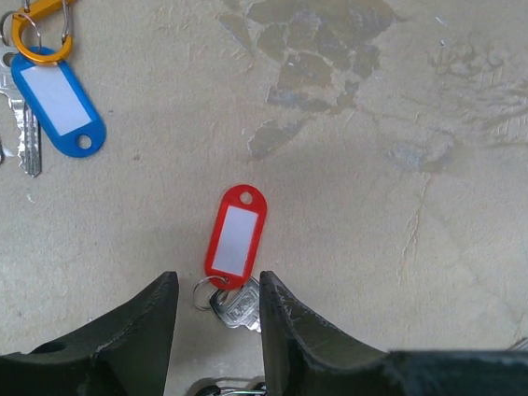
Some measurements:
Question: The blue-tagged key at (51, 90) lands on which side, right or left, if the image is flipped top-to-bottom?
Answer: left

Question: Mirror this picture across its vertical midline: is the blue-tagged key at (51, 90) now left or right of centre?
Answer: right

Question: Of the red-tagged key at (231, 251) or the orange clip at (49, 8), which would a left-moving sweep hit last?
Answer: the orange clip

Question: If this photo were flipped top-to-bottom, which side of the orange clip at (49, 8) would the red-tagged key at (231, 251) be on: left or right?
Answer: right

